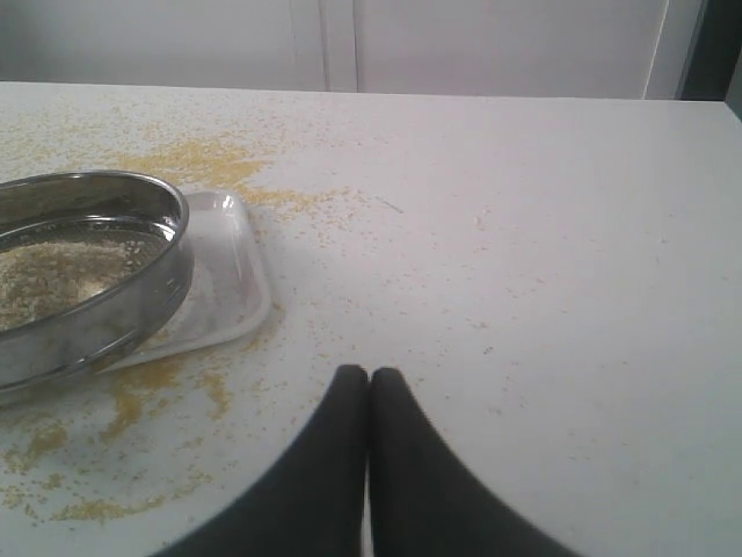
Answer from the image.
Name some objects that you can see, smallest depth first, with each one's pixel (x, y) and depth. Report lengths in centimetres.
clear plastic tray: [228, 297]; 39.8 cm
round metal sieve: [93, 265]; 42.6 cm

